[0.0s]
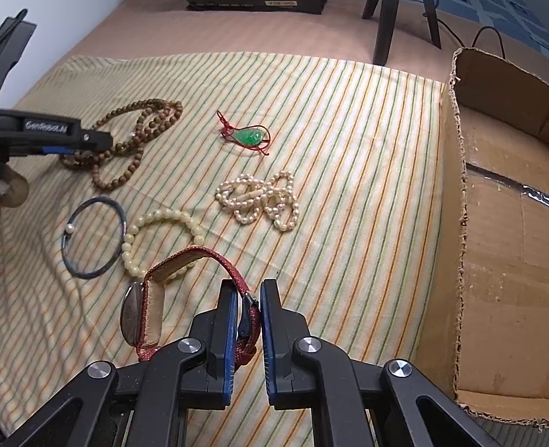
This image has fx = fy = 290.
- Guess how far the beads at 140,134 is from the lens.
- 9.4 inches
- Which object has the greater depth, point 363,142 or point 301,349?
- point 363,142
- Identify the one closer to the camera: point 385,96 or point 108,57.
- point 385,96
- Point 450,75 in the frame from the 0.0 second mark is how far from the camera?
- 6.3 inches
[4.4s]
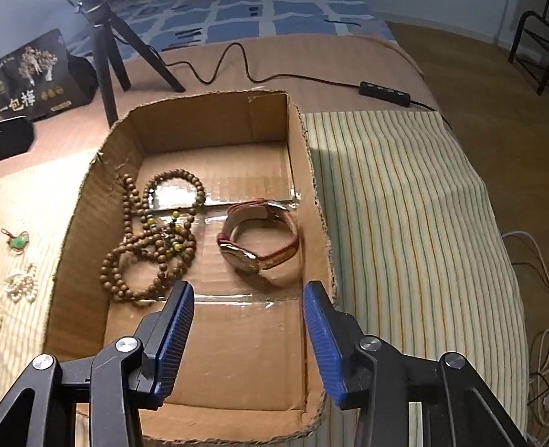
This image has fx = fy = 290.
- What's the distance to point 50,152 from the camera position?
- 12.8 inches
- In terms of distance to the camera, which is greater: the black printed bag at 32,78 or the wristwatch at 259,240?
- the black printed bag
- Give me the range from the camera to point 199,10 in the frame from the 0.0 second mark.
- 14.8 inches
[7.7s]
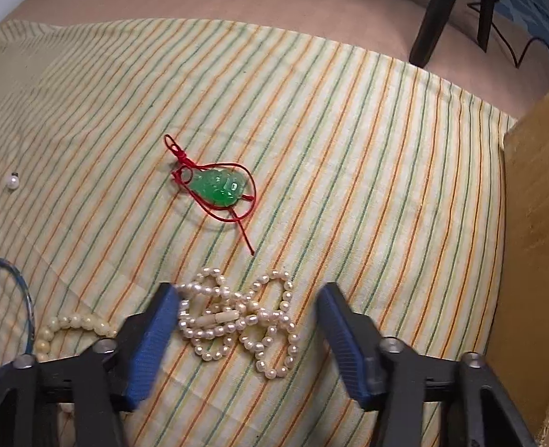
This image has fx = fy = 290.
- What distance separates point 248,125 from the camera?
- 5.7 inches
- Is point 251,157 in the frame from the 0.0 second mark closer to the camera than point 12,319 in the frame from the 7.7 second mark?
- no
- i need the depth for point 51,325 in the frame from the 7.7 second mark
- 4.1 inches
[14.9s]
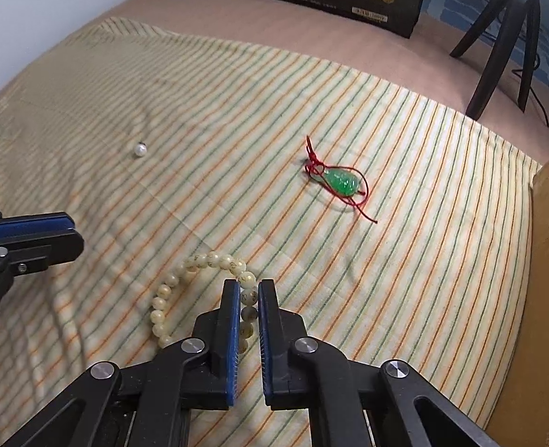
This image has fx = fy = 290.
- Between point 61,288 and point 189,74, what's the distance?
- 7.9 inches
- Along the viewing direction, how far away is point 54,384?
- 4.6 inches
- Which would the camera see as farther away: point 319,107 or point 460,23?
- point 460,23
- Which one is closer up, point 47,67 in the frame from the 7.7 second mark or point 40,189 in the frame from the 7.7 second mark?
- point 40,189 in the frame from the 7.7 second mark
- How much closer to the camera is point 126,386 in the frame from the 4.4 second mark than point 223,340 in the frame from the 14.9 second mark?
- 0.9 inches
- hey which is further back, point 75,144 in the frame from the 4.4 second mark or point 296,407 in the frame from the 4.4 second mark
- point 75,144 in the frame from the 4.4 second mark
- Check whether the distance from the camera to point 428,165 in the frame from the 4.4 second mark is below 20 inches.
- yes
